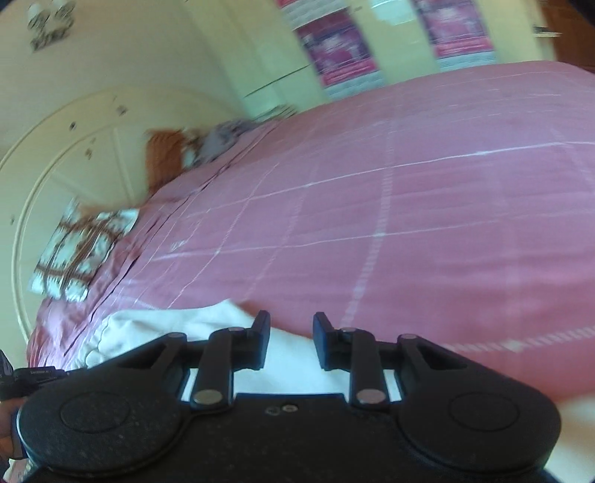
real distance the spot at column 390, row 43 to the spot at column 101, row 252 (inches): 71.4
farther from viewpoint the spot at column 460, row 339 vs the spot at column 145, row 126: spot at column 145, row 126
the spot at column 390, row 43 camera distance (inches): 48.6
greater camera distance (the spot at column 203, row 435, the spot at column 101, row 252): spot at column 101, row 252
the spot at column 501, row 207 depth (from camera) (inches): 10.0
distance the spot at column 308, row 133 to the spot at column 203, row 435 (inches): 36.6
